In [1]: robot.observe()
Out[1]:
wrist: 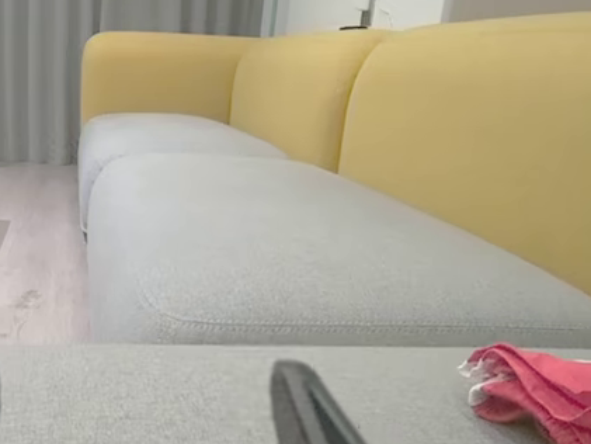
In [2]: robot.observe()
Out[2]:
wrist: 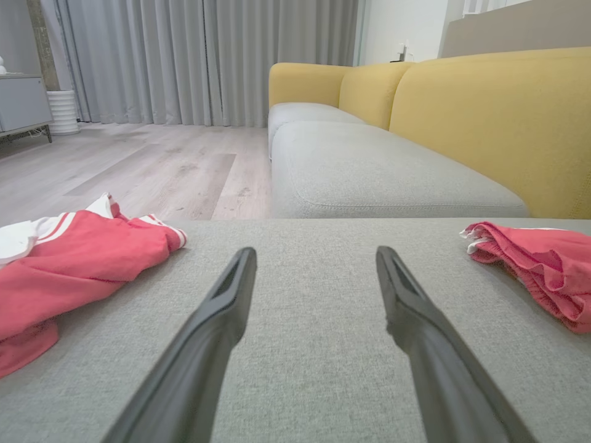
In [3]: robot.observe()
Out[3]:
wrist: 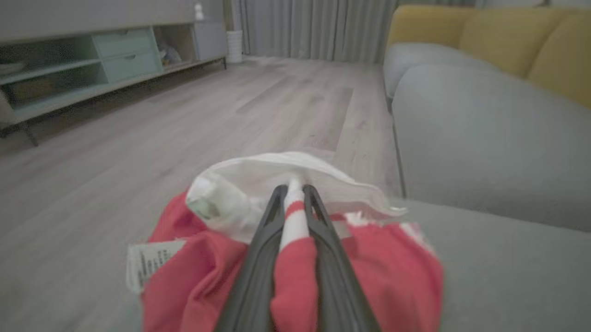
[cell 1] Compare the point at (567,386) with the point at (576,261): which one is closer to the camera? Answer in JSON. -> {"value": "point at (567,386)"}
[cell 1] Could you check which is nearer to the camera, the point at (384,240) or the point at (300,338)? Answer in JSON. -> {"value": "point at (300,338)"}
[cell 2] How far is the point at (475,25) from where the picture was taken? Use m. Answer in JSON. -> {"value_m": 1.367}
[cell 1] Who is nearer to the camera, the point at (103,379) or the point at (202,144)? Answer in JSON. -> {"value": "point at (103,379)"}
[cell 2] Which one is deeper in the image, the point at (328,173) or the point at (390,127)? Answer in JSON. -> {"value": "point at (390,127)"}
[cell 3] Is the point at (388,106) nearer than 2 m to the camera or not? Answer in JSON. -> {"value": true}
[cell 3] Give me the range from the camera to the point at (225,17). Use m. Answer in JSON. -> {"value_m": 2.602}
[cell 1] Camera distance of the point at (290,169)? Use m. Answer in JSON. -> {"value_m": 1.533}
